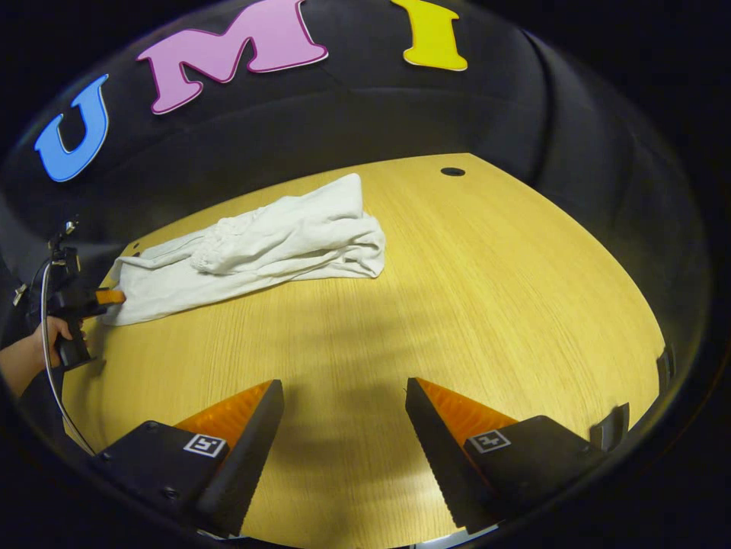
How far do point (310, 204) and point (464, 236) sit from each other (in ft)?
0.789

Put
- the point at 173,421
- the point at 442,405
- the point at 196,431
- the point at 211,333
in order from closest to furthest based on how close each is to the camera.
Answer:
1. the point at 196,431
2. the point at 442,405
3. the point at 173,421
4. the point at 211,333

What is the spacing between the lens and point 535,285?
0.248 metres

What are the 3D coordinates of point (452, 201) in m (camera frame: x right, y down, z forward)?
(0.160, -0.147, 0.403)

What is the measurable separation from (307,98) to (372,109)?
153 mm

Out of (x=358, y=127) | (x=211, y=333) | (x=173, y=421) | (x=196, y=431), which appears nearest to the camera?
(x=196, y=431)

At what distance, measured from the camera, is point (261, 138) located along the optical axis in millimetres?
436

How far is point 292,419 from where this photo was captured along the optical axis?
0.181m

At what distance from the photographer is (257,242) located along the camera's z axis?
12.70 inches

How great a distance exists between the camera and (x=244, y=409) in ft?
0.318

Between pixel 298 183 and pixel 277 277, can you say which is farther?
pixel 298 183

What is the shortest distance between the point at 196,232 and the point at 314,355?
42.2cm

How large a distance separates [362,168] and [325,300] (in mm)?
436

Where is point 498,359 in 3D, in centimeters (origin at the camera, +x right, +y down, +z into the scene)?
(13.1, 9.0, 19.8)

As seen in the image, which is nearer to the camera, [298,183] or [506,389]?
[506,389]

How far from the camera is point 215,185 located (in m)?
0.489

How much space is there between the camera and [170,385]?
205mm

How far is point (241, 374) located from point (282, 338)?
6.7 cm

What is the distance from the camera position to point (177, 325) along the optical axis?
0.277m

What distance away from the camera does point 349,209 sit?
34.9 centimetres

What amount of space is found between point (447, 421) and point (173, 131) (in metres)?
0.674

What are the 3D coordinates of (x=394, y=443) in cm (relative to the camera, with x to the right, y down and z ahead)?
(3.0, 15.9, 15.7)

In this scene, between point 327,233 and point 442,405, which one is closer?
point 442,405
